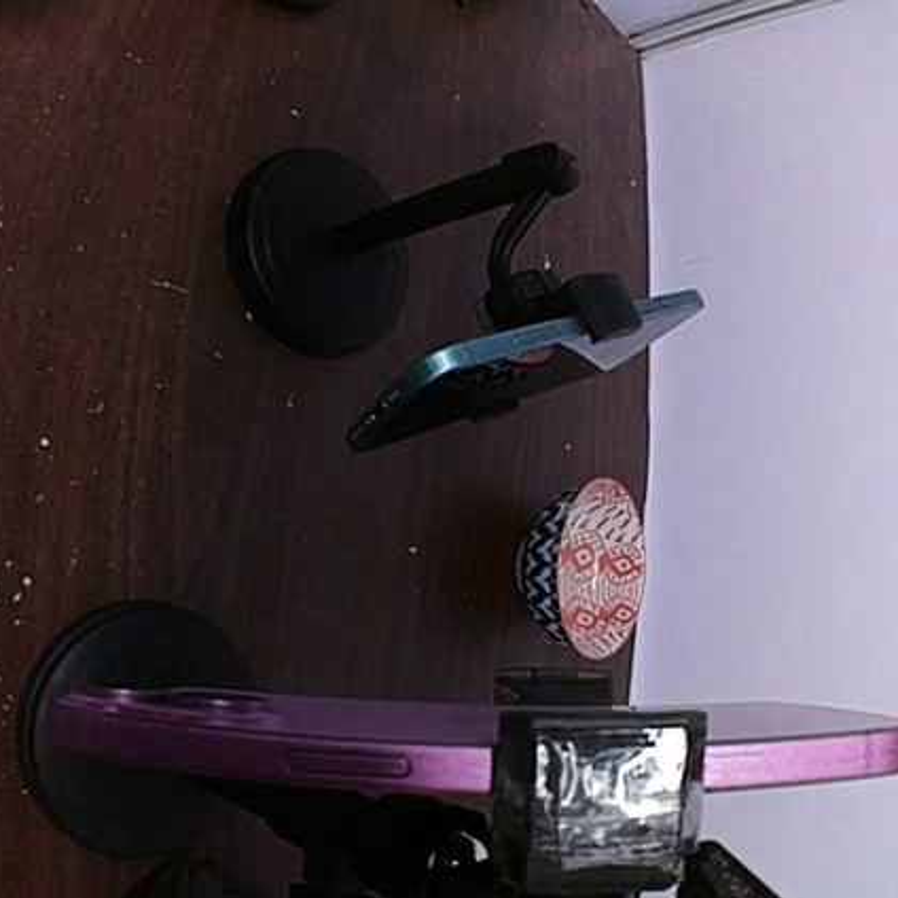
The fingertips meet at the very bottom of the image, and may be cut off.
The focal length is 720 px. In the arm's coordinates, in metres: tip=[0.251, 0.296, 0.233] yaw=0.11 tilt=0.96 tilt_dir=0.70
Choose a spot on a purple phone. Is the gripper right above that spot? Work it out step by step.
Purple phone: at (210, 731)
Going straight down, the gripper lands at: (447, 887)
Error right in the picture: about -0.020 m
Error up in the picture: about 0.022 m
Picture right, in the arm's axes = (cos(yaw), sin(yaw)) = (cos(0.11), sin(0.11)) = (0.994, 0.110)
Picture up, in the arm's axes = (-sin(yaw), cos(yaw)) = (-0.110, 0.994)
Move = error right * picture right + error up * picture up = -0.020 * (0.994, 0.110) + 0.022 * (-0.110, 0.994) = (-0.022, 0.020) m
New position = tip + move = (0.251, 0.296) + (-0.022, 0.020) = (0.229, 0.316) m
Distance to move = sqrt((-0.022)^2 + 0.020^2) = 0.030 m
Lined up (within 0.02 m)? 0.030 >= 0.02, so no
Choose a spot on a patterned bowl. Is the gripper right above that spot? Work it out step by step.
Patterned bowl: at (583, 555)
Going straight down, the gripper lands at: (447, 887)
Error right in the picture: about 0.381 m
Error up in the picture: about 0.039 m
Picture right, in the arm's axes = (cos(yaw), sin(yaw)) = (cos(0.11), sin(0.11)) = (0.994, 0.110)
Picture up, in the arm's axes = (-sin(yaw), cos(yaw)) = (-0.110, 0.994)
Move = error right * picture right + error up * picture up = 0.381 * (0.994, 0.110) + 0.039 * (-0.110, 0.994) = (0.374, 0.081) m
New position = tip + move = (0.251, 0.296) + (0.374, 0.081) = (0.625, 0.377) m
Distance to move = sqrt(0.374^2 + 0.081^2) = 0.383 m
Lined up (within 0.02 m)? 0.383 >= 0.02, so no
